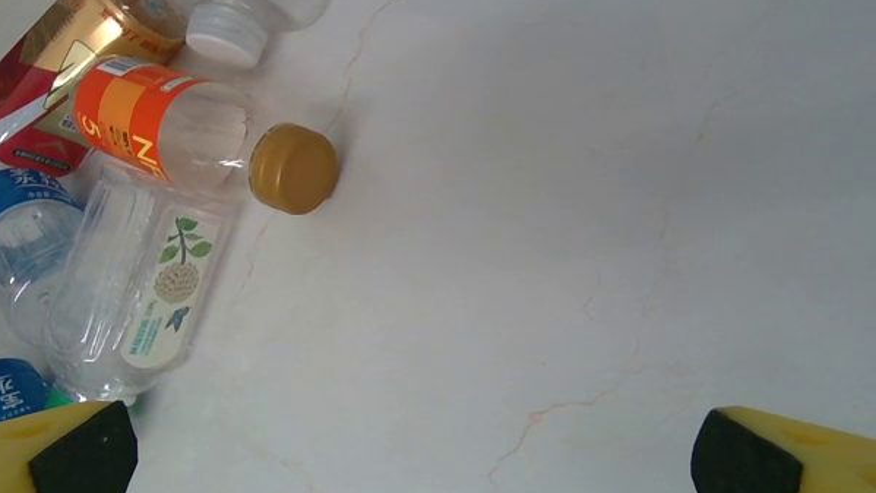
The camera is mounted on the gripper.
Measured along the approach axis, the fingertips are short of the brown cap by 6.6 in.
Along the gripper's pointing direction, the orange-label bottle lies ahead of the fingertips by 8.6 in.
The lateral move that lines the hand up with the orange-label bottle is 5.7 in left.
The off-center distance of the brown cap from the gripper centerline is 2.0 in left.
